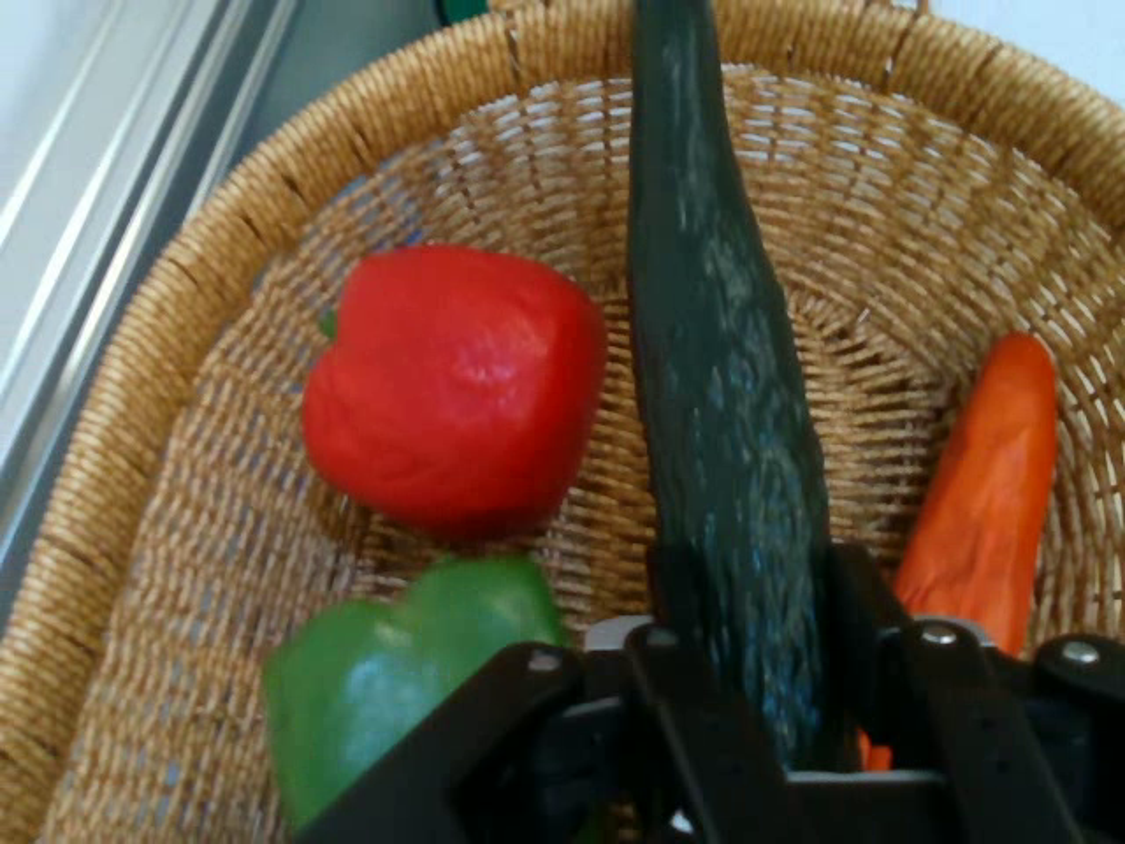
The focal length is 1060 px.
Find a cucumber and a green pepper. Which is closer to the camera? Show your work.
Cucumber: pixel (721, 389), depth ≈ 17.6 cm
Green pepper: pixel (406, 676), depth ≈ 20.9 cm
Comparison: 17.6 < 20.9
Closer: cucumber
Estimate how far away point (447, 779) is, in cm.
10.8
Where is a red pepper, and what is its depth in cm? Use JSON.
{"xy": [454, 389], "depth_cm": 23.2}
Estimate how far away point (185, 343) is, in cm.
26.2
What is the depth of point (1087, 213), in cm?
25.4
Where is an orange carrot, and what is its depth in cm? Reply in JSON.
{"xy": [985, 502], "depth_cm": 24.8}
